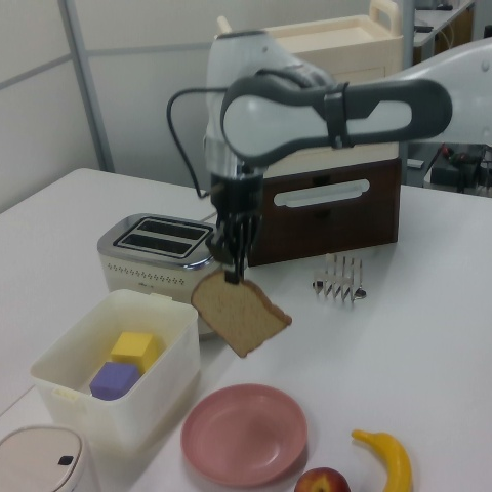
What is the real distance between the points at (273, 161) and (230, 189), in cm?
15.2
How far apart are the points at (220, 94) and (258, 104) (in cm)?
13.0
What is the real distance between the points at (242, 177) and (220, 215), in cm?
6.3
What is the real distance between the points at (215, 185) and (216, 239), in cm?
7.5
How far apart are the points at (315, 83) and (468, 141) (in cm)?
19.7
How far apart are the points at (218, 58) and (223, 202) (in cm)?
19.3
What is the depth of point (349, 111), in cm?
64.5
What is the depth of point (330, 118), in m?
0.66
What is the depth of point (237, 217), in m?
0.89
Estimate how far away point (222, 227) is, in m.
0.88
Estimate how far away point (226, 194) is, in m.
0.86
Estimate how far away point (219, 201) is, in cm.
87.0
